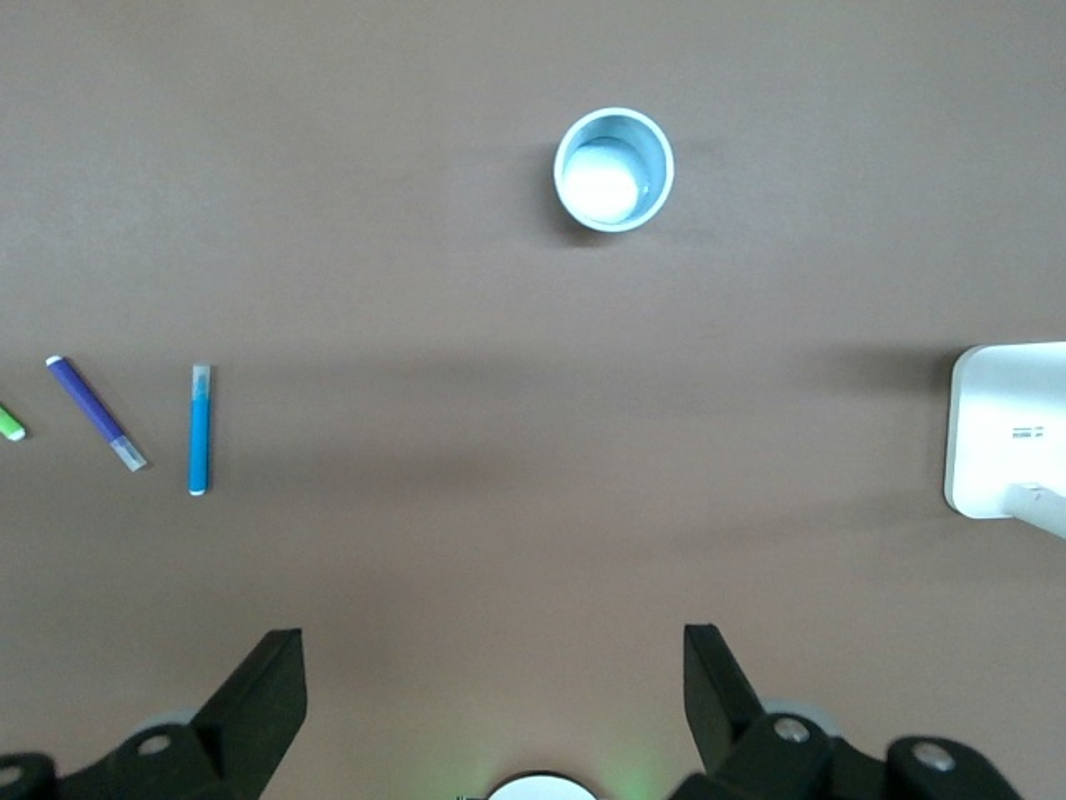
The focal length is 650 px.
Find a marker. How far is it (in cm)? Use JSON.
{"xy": [60, 367], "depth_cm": 61.7}
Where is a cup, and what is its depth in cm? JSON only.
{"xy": [612, 157], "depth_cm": 56.4}
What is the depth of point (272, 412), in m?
0.633
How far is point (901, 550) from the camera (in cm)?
64.7
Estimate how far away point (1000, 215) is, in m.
0.578
